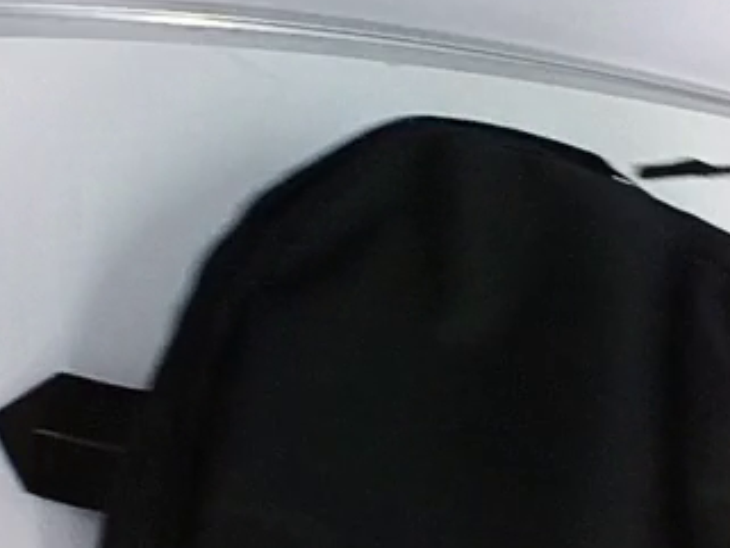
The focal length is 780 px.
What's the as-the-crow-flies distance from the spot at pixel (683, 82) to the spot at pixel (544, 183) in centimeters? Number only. 41.0
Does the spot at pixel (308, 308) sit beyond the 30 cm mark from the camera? no
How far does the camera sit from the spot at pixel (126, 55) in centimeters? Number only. 41.2
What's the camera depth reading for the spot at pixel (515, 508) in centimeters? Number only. 24.0
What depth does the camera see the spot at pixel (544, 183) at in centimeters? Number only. 29.6
